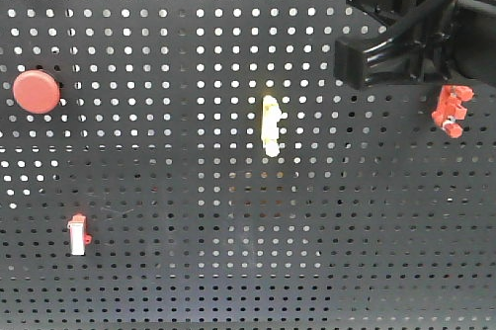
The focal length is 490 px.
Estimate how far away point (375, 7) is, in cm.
28.0
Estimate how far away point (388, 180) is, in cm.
49.2
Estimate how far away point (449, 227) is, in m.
0.510
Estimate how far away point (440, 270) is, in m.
0.536
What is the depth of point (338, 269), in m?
0.534
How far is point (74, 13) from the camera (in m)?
0.411
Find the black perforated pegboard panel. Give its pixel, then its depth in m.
(114, 140), 0.464 m
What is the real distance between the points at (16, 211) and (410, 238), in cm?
41.5
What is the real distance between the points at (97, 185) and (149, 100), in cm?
10.4
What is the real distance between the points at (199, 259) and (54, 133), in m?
0.201
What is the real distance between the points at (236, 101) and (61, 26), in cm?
16.7
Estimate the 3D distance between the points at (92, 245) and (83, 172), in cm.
8.6
